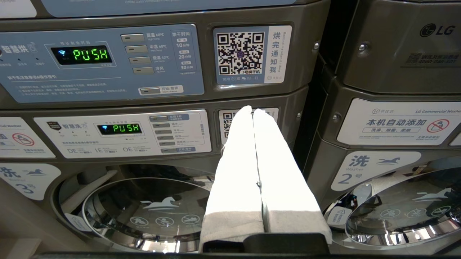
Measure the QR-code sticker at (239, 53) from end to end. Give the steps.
Physical span ≈ 6.1 cm
Endpoints: (218, 54), (263, 52)
Span in the image = √((263 − 218)² + (54 − 52)²) = 45 px
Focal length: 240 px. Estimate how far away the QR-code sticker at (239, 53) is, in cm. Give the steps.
Distance = focal length × physical span / span in the image = 240 × 6.1 / 45 = 32.5 cm
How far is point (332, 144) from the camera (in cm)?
46.8
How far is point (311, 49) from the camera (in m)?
0.332
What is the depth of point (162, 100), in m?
0.352
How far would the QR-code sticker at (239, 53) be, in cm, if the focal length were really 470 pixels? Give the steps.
Distance = focal length × physical span / span in the image = 470 × 6.1 / 45 = 63.7 cm
